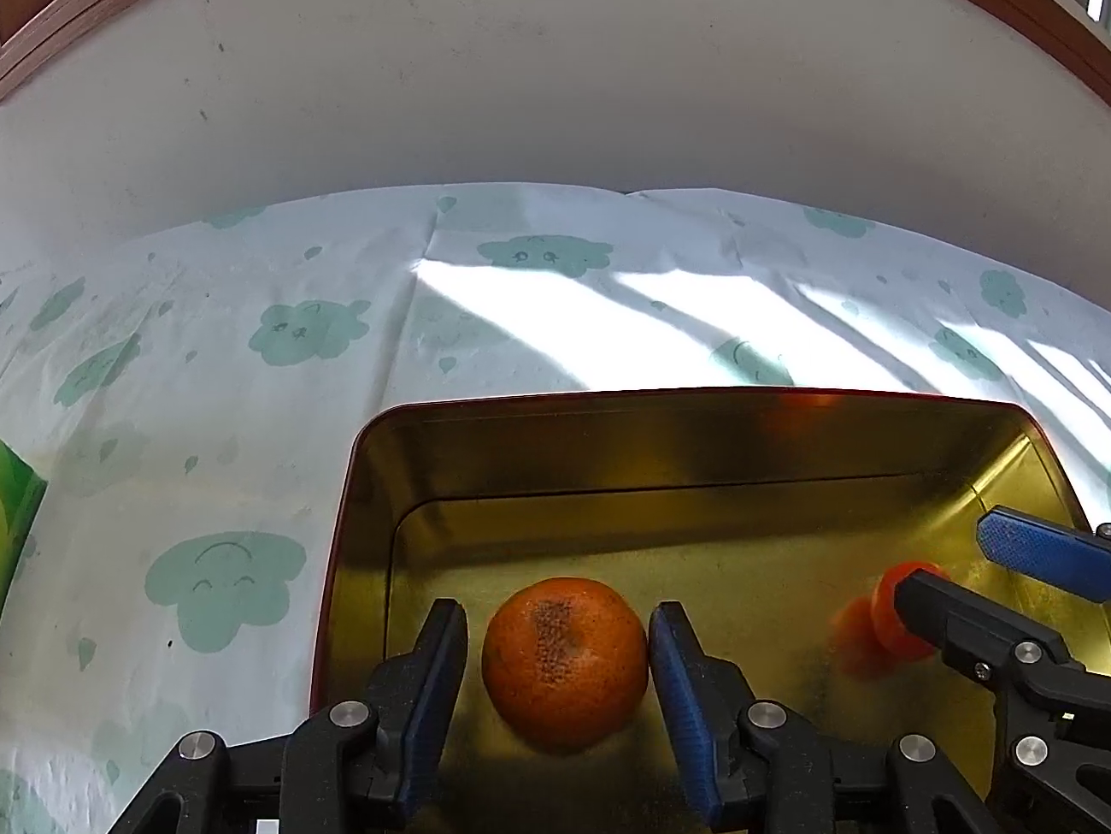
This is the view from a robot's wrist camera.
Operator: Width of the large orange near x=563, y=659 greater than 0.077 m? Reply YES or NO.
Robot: NO
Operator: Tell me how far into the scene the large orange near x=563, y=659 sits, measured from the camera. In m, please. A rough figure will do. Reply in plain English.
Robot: The large orange near x=563, y=659 sits about 0.11 m away.
